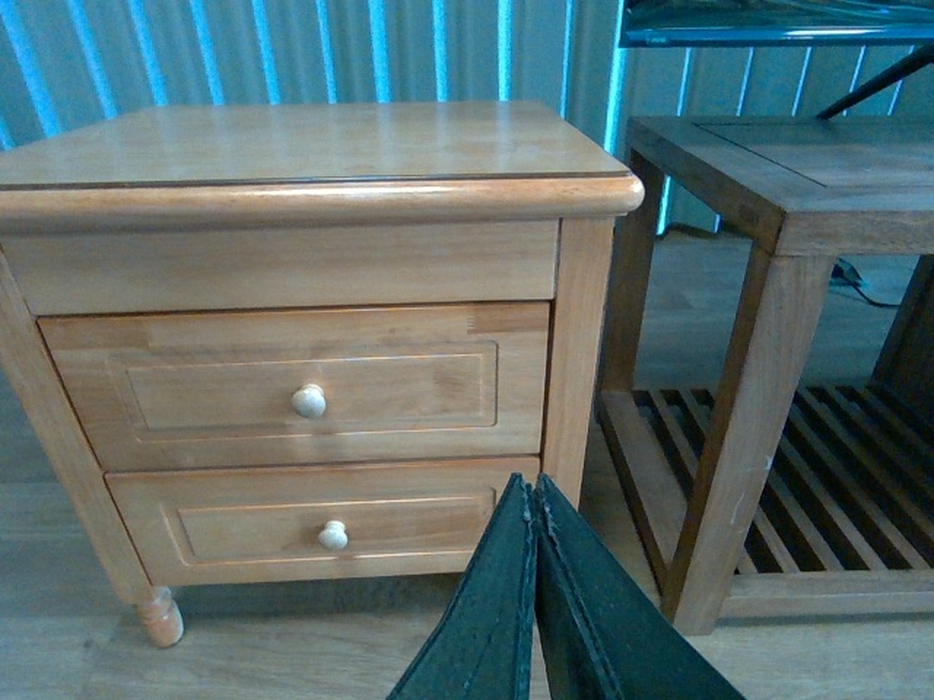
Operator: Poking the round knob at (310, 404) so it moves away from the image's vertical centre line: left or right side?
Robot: Right.
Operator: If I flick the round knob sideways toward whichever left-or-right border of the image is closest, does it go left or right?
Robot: Left.
